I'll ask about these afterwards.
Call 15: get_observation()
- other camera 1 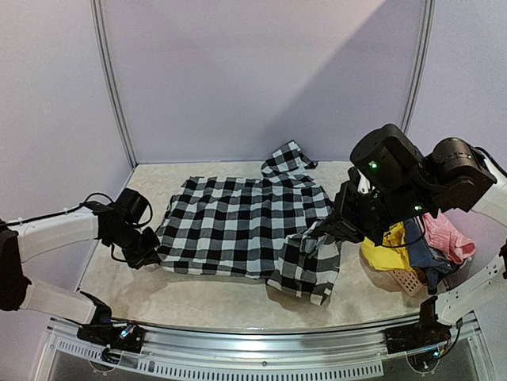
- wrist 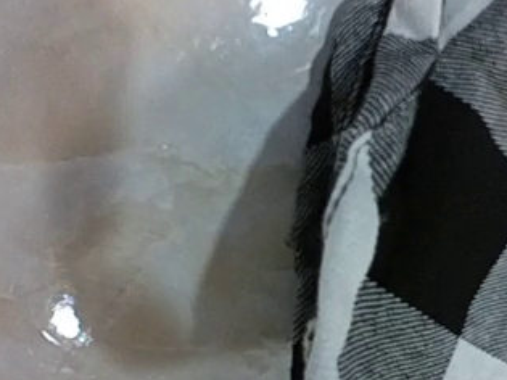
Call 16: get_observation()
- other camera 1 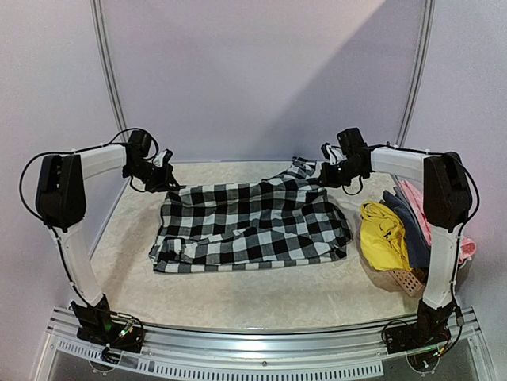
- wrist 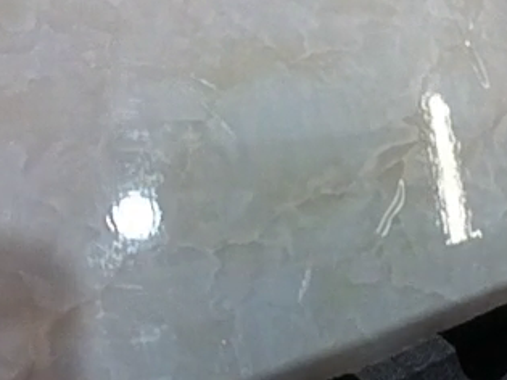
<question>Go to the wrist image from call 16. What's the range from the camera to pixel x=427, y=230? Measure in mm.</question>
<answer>215 mm.</answer>
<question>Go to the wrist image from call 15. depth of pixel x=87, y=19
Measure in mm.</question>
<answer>100 mm.</answer>
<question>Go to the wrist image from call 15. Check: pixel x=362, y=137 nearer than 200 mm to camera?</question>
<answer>Yes.</answer>
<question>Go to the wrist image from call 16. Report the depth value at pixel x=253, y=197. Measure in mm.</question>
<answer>195 mm.</answer>
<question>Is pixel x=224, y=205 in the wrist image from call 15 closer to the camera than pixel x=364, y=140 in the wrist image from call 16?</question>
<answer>Yes.</answer>
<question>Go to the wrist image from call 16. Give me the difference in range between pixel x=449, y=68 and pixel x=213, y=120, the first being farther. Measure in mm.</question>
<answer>36 mm.</answer>
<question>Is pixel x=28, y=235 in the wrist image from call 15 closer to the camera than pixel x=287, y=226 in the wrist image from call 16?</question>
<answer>Yes.</answer>
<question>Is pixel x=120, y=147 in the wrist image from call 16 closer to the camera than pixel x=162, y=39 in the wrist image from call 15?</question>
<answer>No.</answer>
